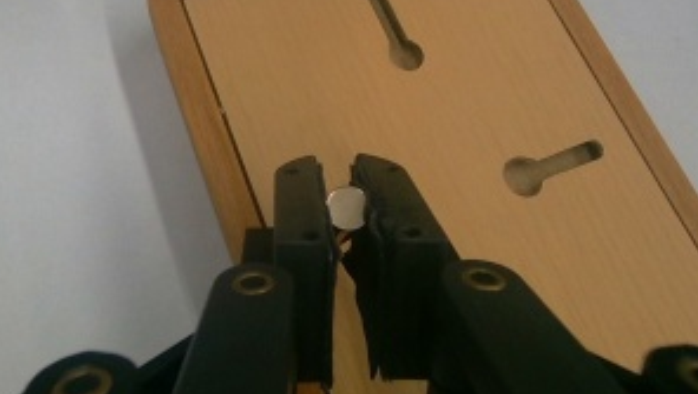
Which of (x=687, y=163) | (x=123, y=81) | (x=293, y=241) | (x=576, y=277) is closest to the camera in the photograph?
(x=293, y=241)

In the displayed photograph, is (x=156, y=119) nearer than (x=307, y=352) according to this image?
No

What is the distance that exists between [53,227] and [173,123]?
4.3cm

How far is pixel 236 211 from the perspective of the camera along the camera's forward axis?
0.350ft

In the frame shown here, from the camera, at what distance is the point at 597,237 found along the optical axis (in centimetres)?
11.7

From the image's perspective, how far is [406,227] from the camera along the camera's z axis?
76mm

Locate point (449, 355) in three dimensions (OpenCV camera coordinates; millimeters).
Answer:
(12, 20, 68)

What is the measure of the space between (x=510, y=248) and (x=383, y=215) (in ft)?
0.145

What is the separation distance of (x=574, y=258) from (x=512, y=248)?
13mm

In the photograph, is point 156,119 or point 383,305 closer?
point 383,305

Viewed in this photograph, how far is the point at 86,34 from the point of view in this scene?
14.0cm

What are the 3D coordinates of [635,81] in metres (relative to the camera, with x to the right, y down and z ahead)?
(0.136, -0.056, 0.258)

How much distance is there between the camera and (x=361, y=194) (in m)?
0.089

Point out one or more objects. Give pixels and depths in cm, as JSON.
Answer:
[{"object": "small silver pin", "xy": [347, 206], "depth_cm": 8.8}]

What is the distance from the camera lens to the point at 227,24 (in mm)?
120

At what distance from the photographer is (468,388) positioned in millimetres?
65

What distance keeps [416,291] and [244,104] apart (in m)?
0.060

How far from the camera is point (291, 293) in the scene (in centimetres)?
6.5
